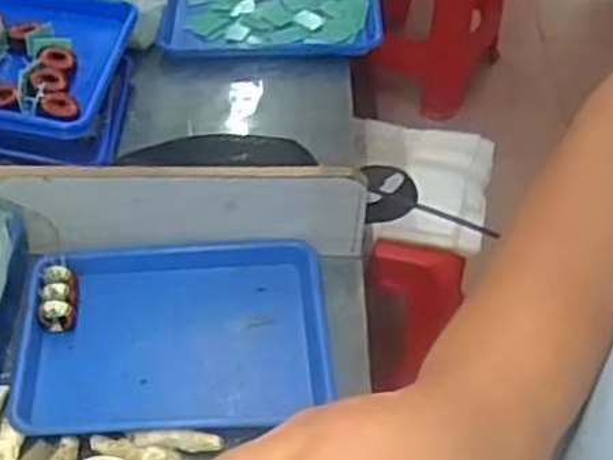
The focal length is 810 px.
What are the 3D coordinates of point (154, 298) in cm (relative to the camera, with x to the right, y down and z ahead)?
(-17.8, 7.9, 92.2)

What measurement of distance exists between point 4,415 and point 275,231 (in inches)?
14.87

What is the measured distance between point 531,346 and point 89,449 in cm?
56.8

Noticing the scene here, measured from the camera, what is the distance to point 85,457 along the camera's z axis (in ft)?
2.480

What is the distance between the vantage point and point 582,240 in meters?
0.362

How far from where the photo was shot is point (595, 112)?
42.2cm

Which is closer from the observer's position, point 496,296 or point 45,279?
point 496,296

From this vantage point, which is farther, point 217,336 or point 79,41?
point 79,41

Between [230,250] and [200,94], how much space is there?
383 mm

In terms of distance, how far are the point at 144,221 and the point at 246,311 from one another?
167 mm

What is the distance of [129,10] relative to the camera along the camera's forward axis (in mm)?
1181

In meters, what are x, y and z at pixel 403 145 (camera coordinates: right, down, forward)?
(0.159, -0.142, 1.495)

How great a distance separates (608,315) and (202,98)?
0.998 meters

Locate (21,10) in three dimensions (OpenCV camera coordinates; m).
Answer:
(-0.421, -0.321, 1.181)

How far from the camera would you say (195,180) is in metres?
0.910

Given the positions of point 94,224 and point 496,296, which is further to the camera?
point 94,224

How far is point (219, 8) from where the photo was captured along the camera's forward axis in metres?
1.363

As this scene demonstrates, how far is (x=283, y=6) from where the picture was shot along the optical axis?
137.6cm

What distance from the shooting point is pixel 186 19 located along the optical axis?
129.6 centimetres

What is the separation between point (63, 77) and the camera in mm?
1025

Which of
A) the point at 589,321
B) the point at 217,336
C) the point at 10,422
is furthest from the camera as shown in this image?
the point at 217,336

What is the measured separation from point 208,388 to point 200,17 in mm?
710

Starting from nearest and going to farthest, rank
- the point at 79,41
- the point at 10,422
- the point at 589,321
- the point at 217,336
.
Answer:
1. the point at 589,321
2. the point at 10,422
3. the point at 217,336
4. the point at 79,41
